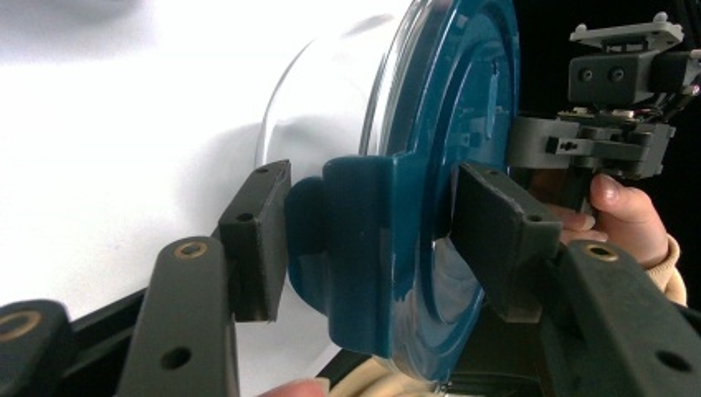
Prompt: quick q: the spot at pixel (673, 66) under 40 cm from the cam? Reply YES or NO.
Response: YES

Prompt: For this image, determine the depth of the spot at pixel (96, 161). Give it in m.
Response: 0.115 m

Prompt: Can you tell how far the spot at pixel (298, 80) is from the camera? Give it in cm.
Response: 19.9 cm

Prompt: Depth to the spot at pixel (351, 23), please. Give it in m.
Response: 0.266 m

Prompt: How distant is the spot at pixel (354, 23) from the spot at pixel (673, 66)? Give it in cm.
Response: 20.2 cm

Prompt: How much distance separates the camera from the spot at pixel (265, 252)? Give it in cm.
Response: 8.0 cm

